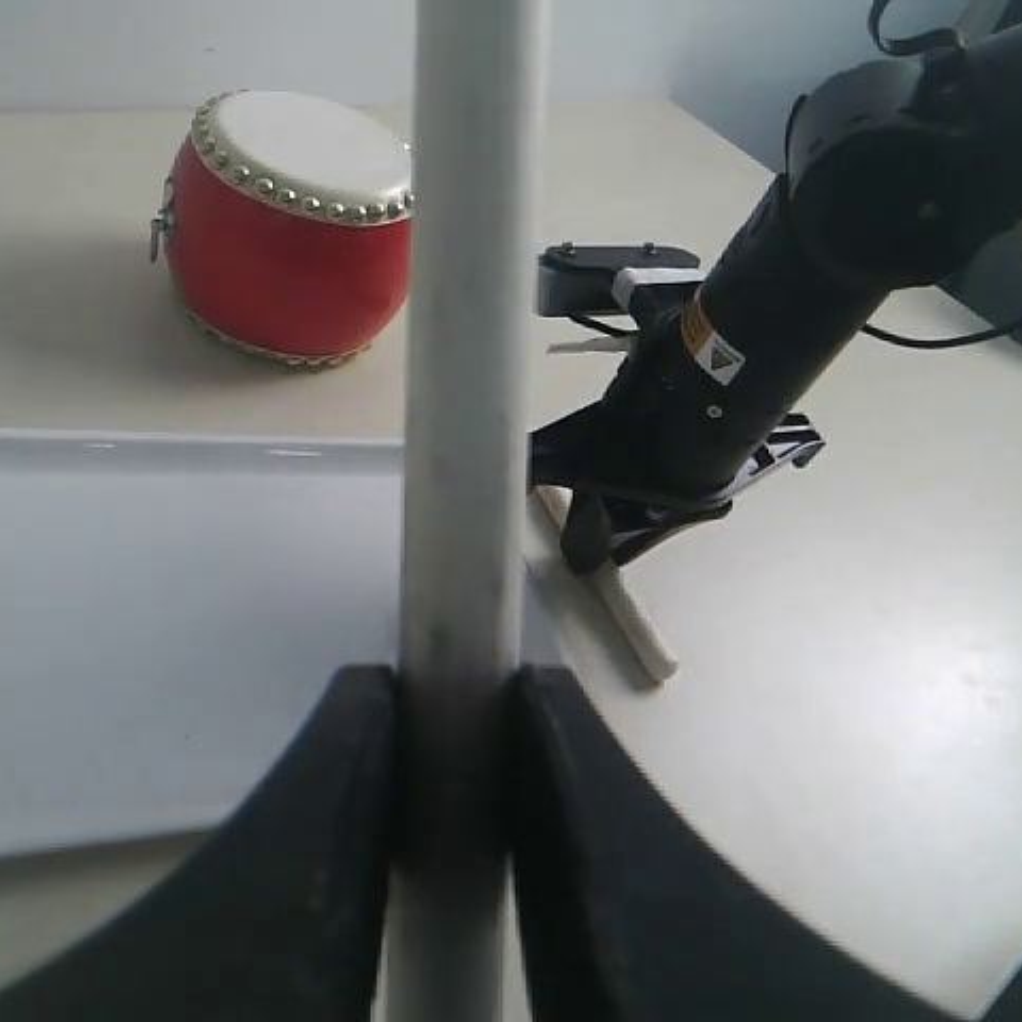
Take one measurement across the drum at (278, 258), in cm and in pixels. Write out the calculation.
Physical size ≈ 14.6 cm
Edges: (248, 351), (331, 102)
Size in the image = √((331 − 248)² + (351 − 102)²) = 262 px
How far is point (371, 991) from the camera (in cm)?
9.5
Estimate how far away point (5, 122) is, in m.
0.678
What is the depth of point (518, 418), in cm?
10.6
